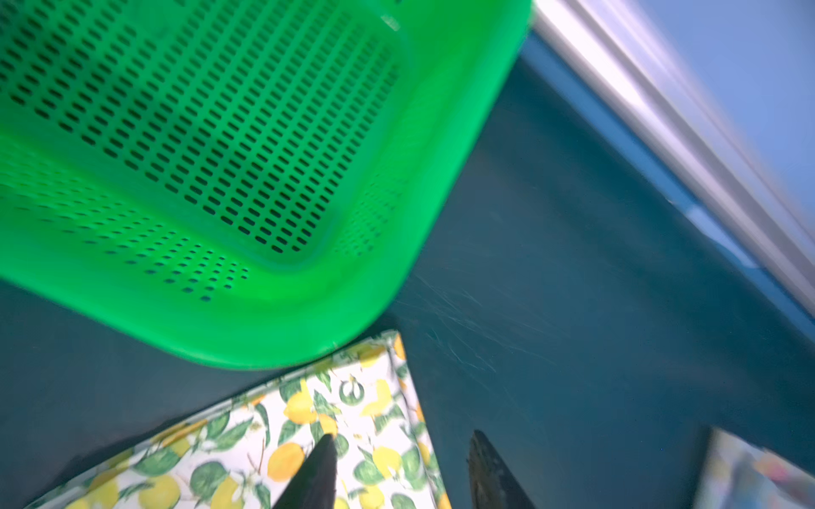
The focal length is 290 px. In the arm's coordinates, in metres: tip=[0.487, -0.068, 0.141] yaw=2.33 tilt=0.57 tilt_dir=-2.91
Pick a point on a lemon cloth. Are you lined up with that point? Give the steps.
Lemon cloth: at (225, 460)
Going straight down, the gripper lands at: (353, 336)
Offset right in the image ≈ -0.084 m
Offset up in the image ≈ -0.071 m
Image right, in the arm's axes = (cos(yaw), sin(yaw)) = (cos(2.33), sin(2.33)) = (-0.688, 0.725)
Image up, in the arm's axes = (-sin(yaw), cos(yaw)) = (-0.725, -0.688)
Move = offset right × image right + offset up × image up = -0.084 × (-0.688, 0.725) + (-0.071) × (-0.725, -0.688) = (0.109, -0.012) m
Target = tip + move = (0.487, -0.068) + (0.109, -0.012) = (0.596, -0.080) m
Distance to move = √(0.109² + (-0.012)²) = 0.110 m
Lined up (within 0.02 m)? 0.110 ≥ 0.02, so no
